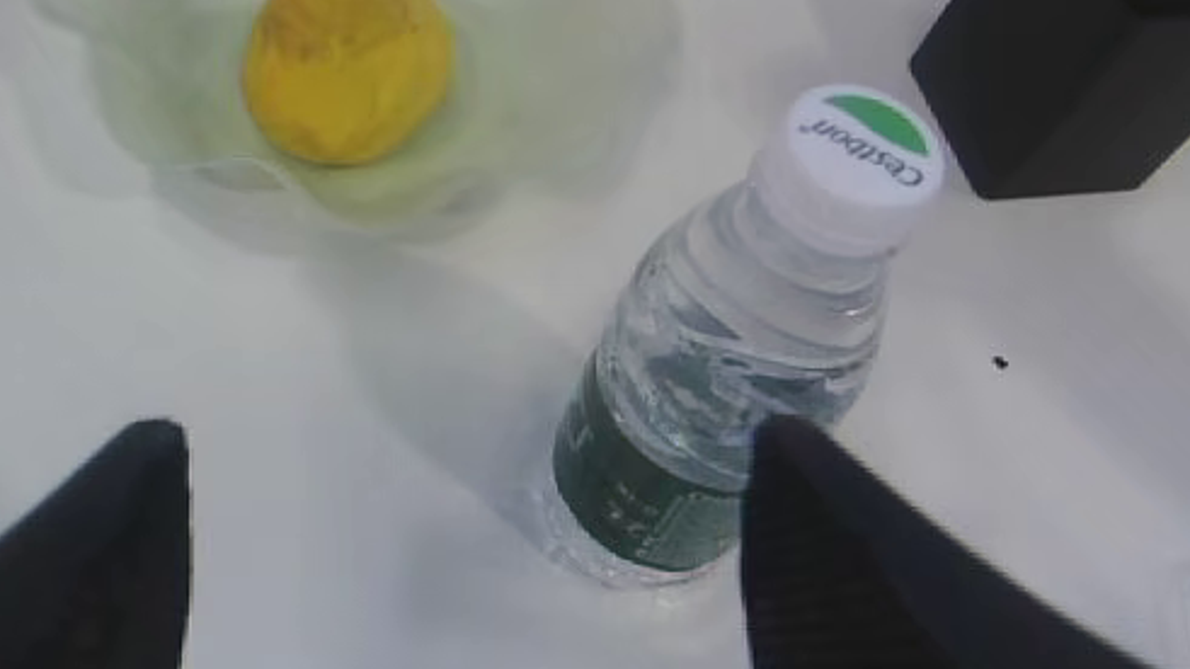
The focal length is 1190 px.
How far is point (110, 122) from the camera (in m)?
0.365
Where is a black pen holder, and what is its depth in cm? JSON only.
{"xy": [1067, 69], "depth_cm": 40.8}
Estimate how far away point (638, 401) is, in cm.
27.9
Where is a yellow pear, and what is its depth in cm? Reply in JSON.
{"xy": [352, 56], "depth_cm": 37.9}
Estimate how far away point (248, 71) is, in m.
0.397
